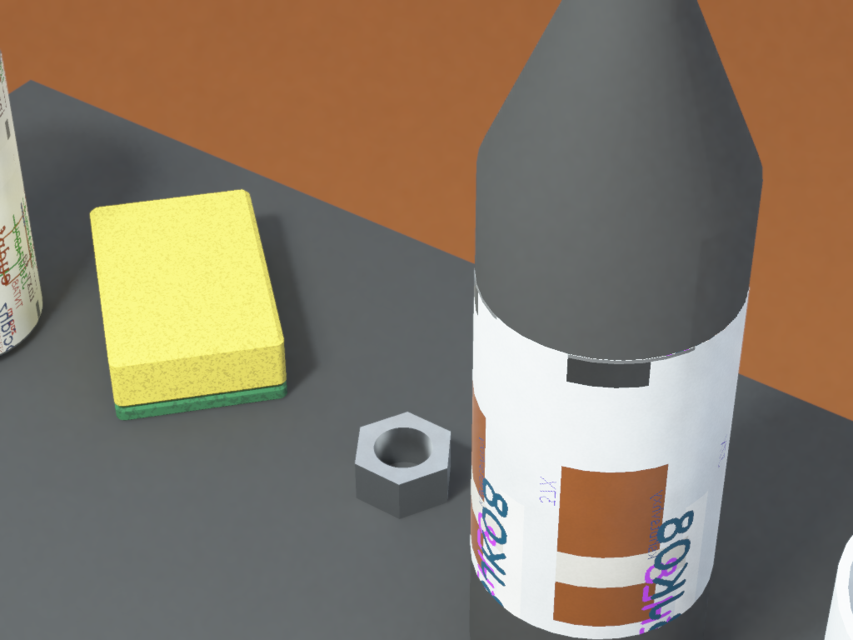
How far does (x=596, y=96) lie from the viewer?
0.48 meters

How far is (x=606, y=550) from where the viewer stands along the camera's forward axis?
0.56 meters

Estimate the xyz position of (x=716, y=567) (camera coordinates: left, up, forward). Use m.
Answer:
(-0.098, -0.084, 0.659)

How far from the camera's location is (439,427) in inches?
27.11

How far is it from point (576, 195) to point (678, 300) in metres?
0.04

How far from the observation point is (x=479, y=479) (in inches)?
22.70

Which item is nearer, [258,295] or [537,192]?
[537,192]

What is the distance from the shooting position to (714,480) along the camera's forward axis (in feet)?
1.85

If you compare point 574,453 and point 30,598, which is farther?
point 30,598

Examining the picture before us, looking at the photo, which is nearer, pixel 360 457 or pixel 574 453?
pixel 574 453

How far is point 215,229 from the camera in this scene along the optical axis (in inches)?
29.88

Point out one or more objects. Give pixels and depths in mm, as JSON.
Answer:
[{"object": "nut", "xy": [406, 482], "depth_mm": 668}]

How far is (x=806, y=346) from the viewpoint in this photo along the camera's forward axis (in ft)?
6.85

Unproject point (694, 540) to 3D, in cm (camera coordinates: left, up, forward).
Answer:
(-7.9, -6.5, 57.2)

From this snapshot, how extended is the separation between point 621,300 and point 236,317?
0.816 ft

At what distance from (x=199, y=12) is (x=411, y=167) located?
0.46 metres

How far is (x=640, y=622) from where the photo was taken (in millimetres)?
581

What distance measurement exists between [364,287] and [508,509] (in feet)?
0.74
